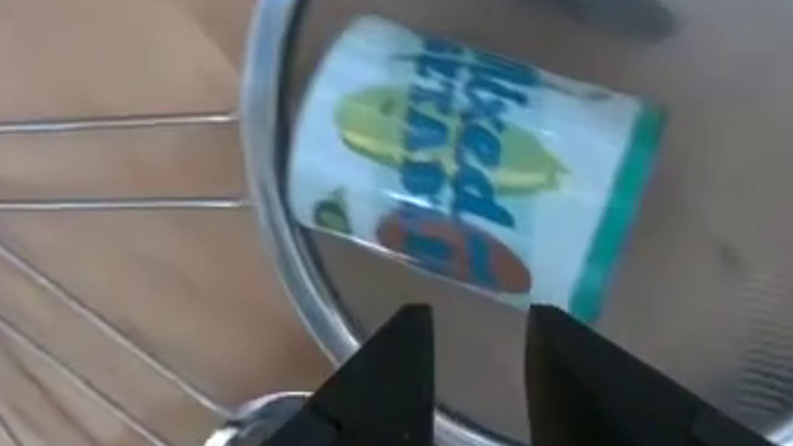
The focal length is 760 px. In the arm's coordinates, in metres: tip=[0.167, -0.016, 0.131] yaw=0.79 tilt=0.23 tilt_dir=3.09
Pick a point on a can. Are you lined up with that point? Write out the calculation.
Can: at (475, 184)
Spot straight below the gripper: (503, 233)
Gap right in the picture ≈ -0.007 m
Gap up in the picture ≈ 0.011 m
Picture right, in the arm's axes = (cos(yaw), sin(yaw)) = (cos(0.79), sin(0.79)) = (0.704, 0.710)
Picture up, in the arm's axes = (-sin(yaw), cos(yaw)) = (-0.710, 0.704)
Move = gap right · picture right + gap up · picture up = -0.007 · (0.704, 0.710) + 0.011 · (-0.710, 0.704) = (-0.013, 0.003) m
Target = tip + move = (0.167, -0.016) + (-0.013, 0.003) = (0.154, -0.013) m
Distance to move = √((-0.013)² + 0.003²) = 0.013 m
Lined up (within 0.02 m)? 0.013 < 0.02, so yes
